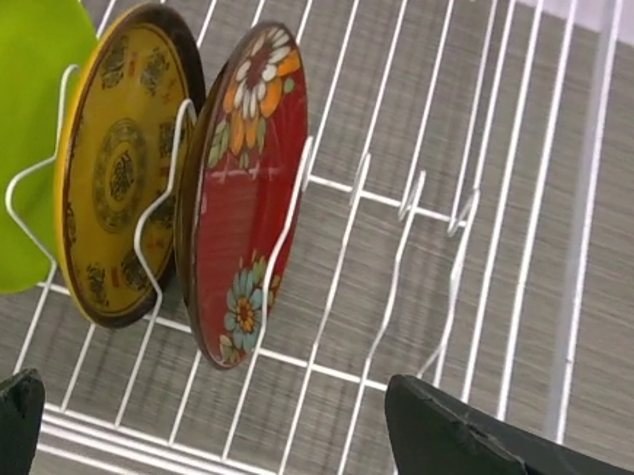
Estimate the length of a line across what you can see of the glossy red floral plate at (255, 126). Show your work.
Actual size ≈ 14.0 cm
Edge pixels: (200, 347), (275, 22)
Size in the image = √((275 − 200)² + (347 − 22)²) = 334 px
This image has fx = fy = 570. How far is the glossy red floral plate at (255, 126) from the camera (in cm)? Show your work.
Distance = focal length × actual size ÷ size in the image = 570 × 14.0 ÷ 334 = 23.9 cm
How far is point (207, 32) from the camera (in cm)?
38.0
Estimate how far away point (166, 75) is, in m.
0.28
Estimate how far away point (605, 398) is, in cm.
34.6
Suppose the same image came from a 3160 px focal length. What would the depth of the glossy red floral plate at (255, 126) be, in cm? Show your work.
Distance = focal length × actual size ÷ size in the image = 3160 × 14.0 ÷ 334 = 132.5 cm
